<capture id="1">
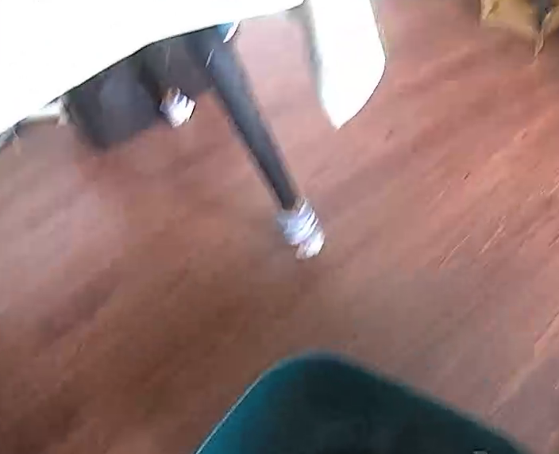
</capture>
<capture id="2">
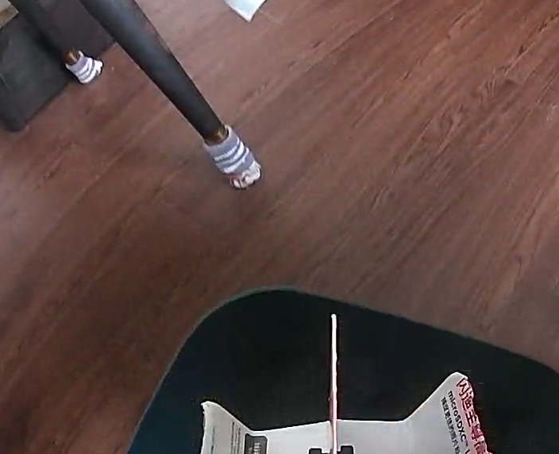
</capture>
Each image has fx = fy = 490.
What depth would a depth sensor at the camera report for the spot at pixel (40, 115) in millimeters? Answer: 961 mm
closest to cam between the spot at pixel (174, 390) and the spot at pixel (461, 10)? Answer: The spot at pixel (174, 390)
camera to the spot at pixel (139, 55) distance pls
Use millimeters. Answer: 495 mm
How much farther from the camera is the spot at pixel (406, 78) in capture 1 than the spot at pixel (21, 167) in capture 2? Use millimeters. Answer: 235 mm
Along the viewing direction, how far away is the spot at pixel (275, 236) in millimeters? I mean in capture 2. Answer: 628 mm
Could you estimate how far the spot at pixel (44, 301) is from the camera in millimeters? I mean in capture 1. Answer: 823 mm
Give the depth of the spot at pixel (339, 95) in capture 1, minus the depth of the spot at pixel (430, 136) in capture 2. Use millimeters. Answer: -184 mm
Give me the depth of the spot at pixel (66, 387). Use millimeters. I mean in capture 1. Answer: 687 mm
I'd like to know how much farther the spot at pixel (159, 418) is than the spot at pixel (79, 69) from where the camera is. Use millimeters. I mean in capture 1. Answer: 260 mm
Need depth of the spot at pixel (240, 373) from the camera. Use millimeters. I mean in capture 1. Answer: 652 mm
